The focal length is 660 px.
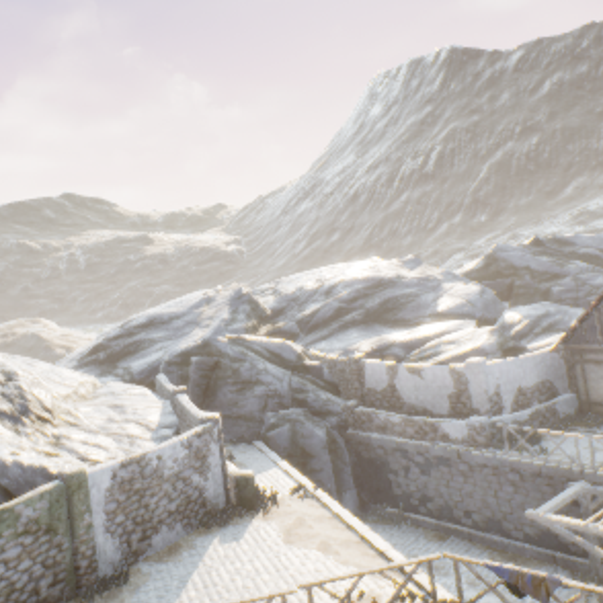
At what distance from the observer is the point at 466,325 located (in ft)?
130

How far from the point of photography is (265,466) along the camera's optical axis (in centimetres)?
2776

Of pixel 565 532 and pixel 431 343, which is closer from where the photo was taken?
pixel 565 532

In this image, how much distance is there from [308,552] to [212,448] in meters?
4.77

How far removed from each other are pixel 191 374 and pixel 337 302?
43.0ft

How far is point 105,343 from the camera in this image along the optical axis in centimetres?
4167

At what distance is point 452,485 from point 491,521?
186cm

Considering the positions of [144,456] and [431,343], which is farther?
[431,343]

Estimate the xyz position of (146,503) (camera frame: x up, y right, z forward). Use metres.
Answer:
(-6.08, -4.85, 20.19)

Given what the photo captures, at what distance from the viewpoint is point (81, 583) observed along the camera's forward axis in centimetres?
1798

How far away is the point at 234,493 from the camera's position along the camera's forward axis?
23.2m

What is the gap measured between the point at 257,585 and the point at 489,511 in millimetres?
12272

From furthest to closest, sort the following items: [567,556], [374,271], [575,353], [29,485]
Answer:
[374,271]
[575,353]
[567,556]
[29,485]

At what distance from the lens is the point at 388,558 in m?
19.0

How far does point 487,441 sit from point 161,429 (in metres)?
12.7

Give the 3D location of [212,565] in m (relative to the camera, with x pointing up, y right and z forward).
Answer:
(-7.38, -2.72, 19.38)

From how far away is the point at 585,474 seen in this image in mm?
24759

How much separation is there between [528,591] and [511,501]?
38.2 ft

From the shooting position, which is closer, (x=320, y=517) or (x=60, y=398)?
(x=320, y=517)

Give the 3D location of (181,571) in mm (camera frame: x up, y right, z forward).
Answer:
(-7507, -3551, 19113)

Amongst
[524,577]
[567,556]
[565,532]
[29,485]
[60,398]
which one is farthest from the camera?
[60,398]

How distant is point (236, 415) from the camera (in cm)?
3213

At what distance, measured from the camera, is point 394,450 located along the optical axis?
99.7 feet
